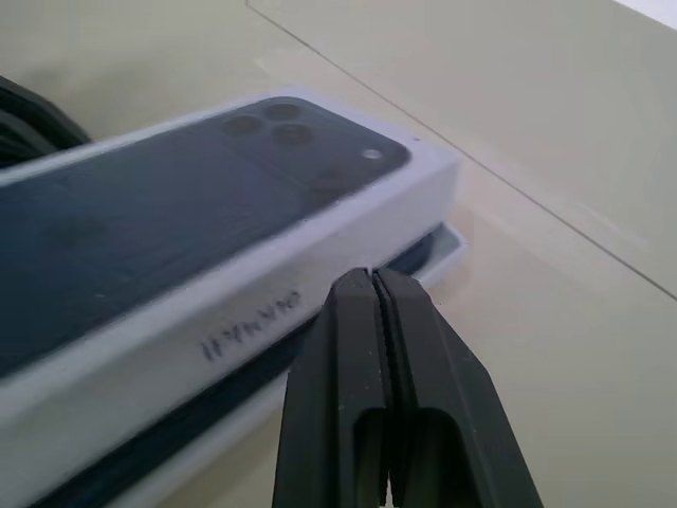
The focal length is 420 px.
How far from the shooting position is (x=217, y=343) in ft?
0.354

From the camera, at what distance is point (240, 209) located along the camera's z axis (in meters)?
0.113

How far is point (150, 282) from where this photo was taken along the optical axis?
93 millimetres

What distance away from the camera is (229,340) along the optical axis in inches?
4.32

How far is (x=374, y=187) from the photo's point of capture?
0.128 meters

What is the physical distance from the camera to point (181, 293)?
0.092 metres

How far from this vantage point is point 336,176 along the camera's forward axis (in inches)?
5.11

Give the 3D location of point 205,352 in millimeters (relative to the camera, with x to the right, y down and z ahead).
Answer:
(-32, 25, 107)

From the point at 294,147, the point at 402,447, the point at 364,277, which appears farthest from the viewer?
the point at 294,147

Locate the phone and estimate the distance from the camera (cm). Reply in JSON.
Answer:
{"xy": [419, 254], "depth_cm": 15.7}

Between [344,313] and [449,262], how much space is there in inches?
4.34

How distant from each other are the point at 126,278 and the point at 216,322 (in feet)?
0.077

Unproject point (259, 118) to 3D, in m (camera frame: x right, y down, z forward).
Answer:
(-0.028, -0.051, 0.158)

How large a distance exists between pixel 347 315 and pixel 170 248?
0.052 metres

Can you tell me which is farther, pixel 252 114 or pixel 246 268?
pixel 252 114

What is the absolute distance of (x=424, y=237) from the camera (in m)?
0.164

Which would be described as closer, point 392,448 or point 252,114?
point 392,448

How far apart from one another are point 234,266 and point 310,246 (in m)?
0.019

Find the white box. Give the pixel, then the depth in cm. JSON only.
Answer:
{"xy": [440, 245], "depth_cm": 16.7}
